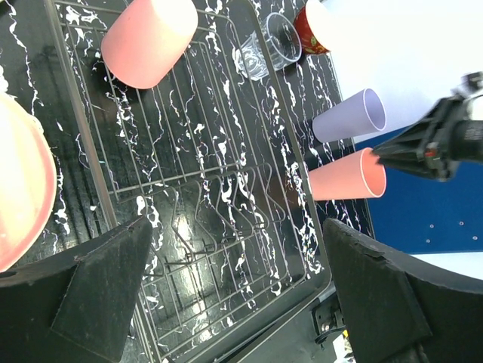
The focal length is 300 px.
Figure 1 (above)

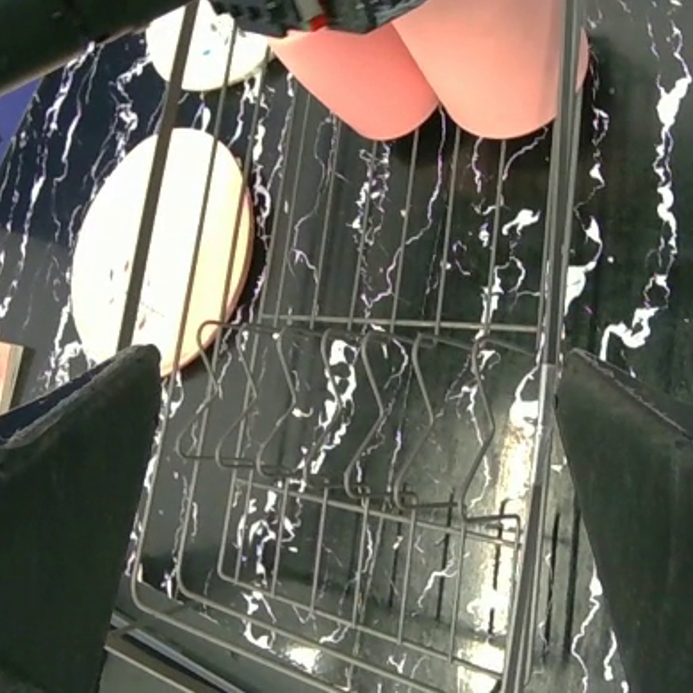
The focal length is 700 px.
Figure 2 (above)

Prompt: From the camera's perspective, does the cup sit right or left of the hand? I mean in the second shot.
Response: Right

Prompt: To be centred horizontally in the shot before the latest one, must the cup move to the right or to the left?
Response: Right

